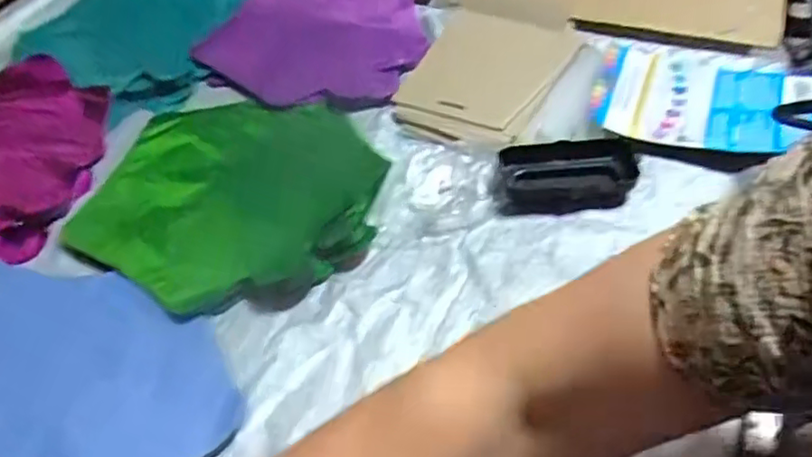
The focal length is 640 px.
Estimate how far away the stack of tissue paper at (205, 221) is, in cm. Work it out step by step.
Endpoints: (59, 233), (382, 183)
True size ≈ 28.0 cm
Size in pixels = √((382 − 59)² + (233 − 183)²) = 327 px
Distance = focal length × true size ÷ size in pixels = 640 × 28.0 ÷ 327 = 54.8 cm
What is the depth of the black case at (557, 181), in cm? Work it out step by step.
Endpoints: (495, 184), (639, 170)
True size ≈ 11.9 cm
Size in pixels = √((639 − 495)² + (184 − 170)²) = 145 px
Distance = focal length × true size ÷ size in pixels = 640 × 11.9 ÷ 145 = 52.5 cm
